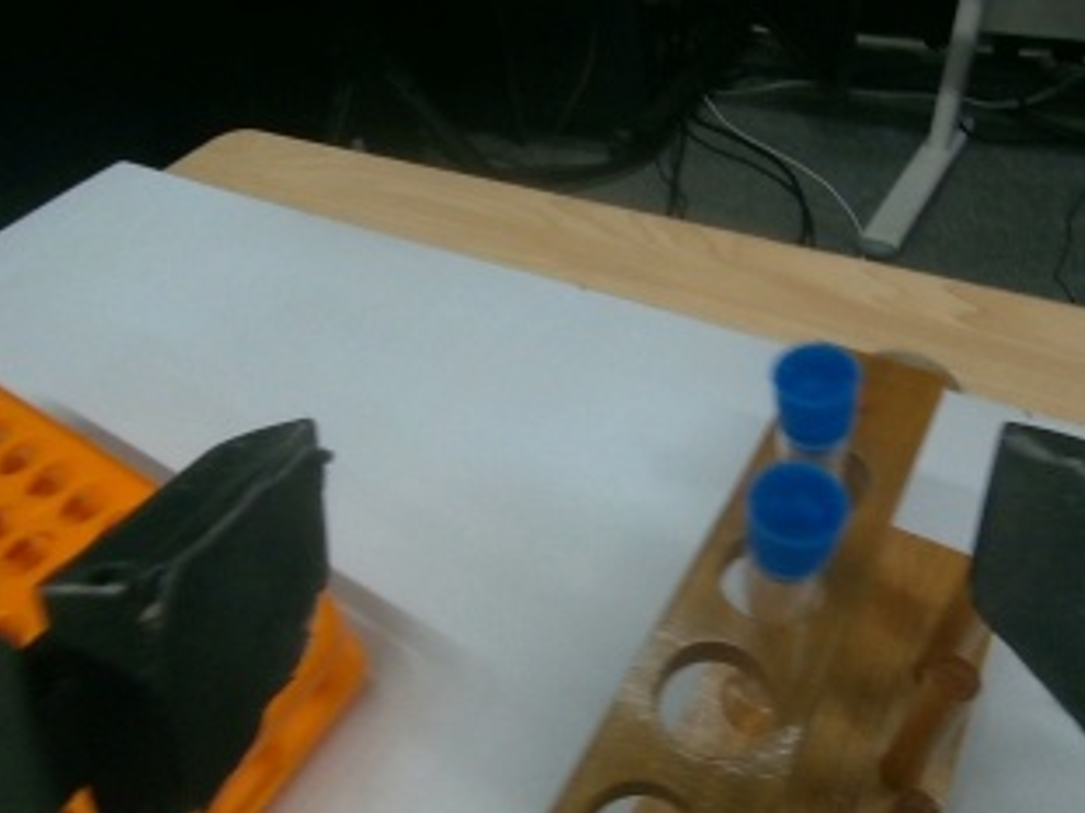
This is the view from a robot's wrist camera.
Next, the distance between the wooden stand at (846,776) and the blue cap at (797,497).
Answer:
Looks like 0.111 metres.
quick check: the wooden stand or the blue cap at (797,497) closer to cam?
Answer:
the blue cap
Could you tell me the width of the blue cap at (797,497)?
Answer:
Just about 0.015 metres.
